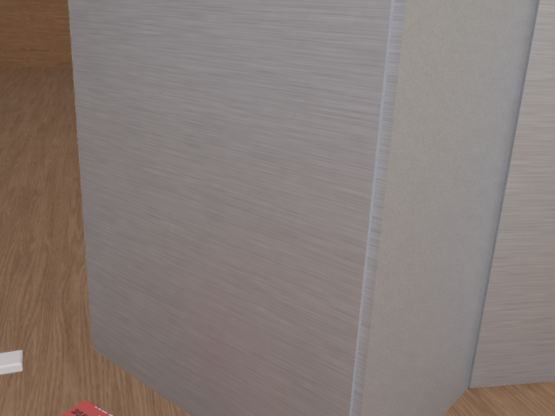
Question: If you stretched a string from pixel column 82, row 293 straight to pixel column 126, row 375, how long would it be (cm)? Roughly is fine. Just the number.
Answer: 22

Question: If you stretched a string from pixel column 27, row 362 straight to pixel column 119, row 256, how long would it be (cm)? Roughly is fine. Just the number.
Answer: 18

Question: If you stretched a string from pixel column 499, row 22 straight to pixel column 144, row 333, how long would it be (cm)? Roughly is fine. Just the number.
Answer: 45

Question: Is pixel column 545, row 343 less than 42 centimetres from the camera?
Answer: No.

Question: In this image, is pixel column 499, row 22 over 70 centimetres away from the camera?
Answer: No.

Question: Depth to pixel column 144, row 333, please. Answer in cm. Roughly is fine. Just the number.
Answer: 61

Question: Estimate the distance from the camera to pixel column 119, row 256. Answer in cm. Roughly is fine. Just the number.
Answer: 61

Question: What's the camera depth reading for pixel column 82, row 293 (cm)? Roughly is fine. Just the number.
Answer: 83

